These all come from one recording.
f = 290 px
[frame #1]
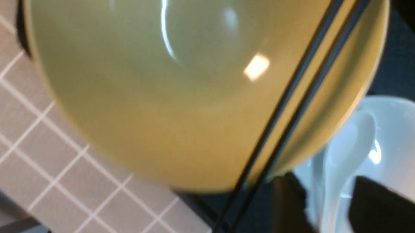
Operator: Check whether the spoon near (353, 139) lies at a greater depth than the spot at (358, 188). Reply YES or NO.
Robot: YES.
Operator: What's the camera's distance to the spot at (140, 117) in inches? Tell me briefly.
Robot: I'd estimate 9.0 inches.
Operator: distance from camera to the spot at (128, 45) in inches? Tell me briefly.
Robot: About 9.5 inches.
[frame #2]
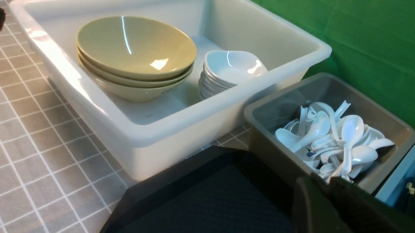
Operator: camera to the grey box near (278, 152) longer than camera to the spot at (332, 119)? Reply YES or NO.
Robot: NO.
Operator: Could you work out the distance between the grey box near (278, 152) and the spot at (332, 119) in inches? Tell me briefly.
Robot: I'd say 7.4 inches.
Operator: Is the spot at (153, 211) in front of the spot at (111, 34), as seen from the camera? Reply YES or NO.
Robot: YES.
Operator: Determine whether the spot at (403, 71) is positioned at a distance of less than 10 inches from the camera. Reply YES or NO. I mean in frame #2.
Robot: NO.
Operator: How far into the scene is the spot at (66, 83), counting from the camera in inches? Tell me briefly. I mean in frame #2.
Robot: Roughly 15.9 inches from the viewpoint.
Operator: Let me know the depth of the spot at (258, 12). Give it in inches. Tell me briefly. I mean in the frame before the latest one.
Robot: It's roughly 9.5 inches from the lens.
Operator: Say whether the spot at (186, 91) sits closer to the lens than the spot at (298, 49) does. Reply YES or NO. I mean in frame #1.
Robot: NO.
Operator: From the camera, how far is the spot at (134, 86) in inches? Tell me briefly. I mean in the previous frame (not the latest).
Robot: Somewhere near 9.4 inches.
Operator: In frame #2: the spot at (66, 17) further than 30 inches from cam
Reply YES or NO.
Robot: NO.
